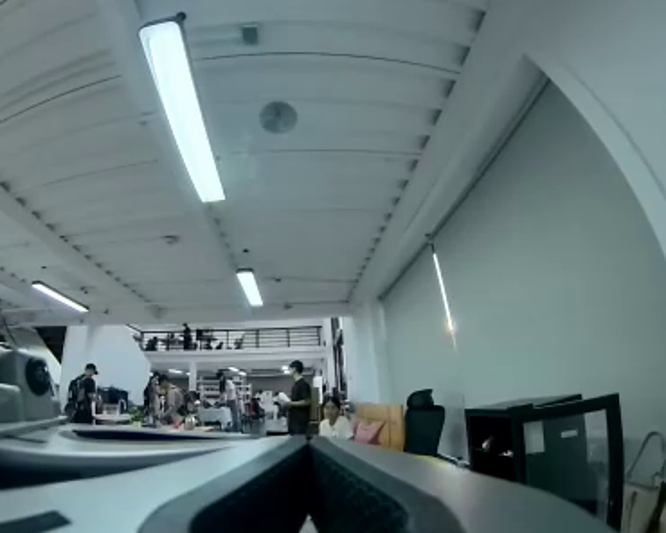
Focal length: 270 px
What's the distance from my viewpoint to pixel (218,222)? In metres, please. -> 2.658 metres.
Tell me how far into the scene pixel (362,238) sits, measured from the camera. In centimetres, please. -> Close to 327.0 centimetres.
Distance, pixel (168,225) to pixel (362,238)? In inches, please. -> Around 85.3 inches, point to point.
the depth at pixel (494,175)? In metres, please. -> It's 1.760 metres away.
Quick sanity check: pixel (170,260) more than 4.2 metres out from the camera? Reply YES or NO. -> NO
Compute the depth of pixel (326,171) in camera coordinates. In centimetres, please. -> 227.8 centimetres, roughly.
